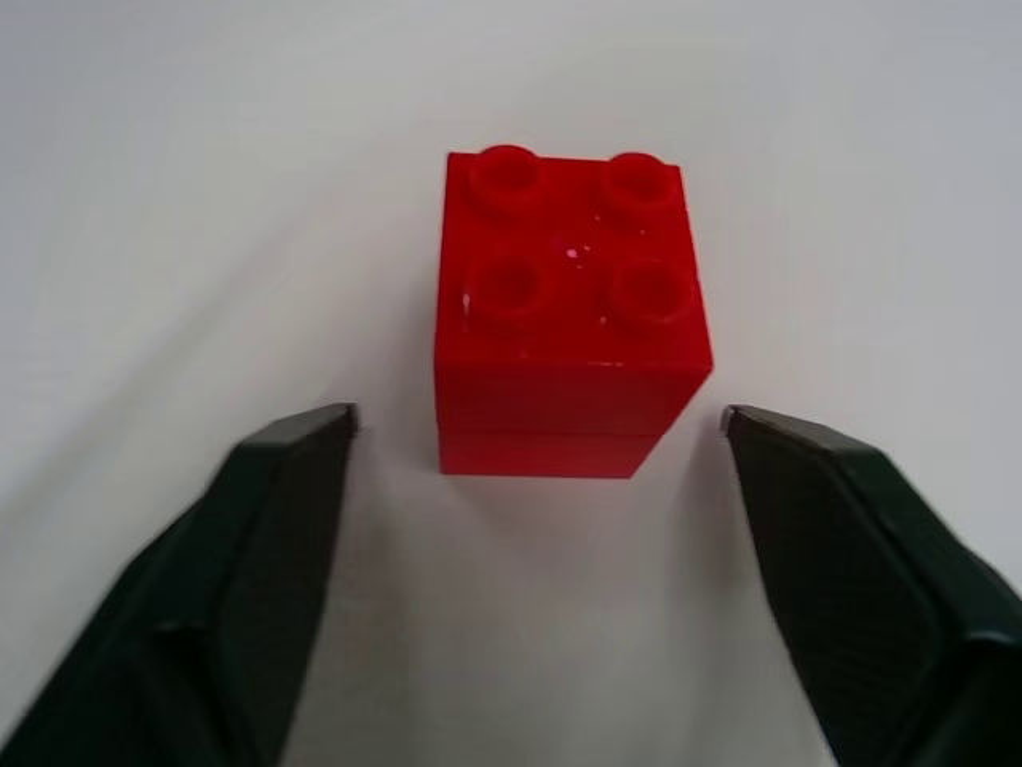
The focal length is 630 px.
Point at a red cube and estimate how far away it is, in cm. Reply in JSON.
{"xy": [572, 334], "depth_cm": 7.5}
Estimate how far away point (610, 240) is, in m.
0.081
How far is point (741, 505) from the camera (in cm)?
10.3
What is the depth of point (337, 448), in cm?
9.1
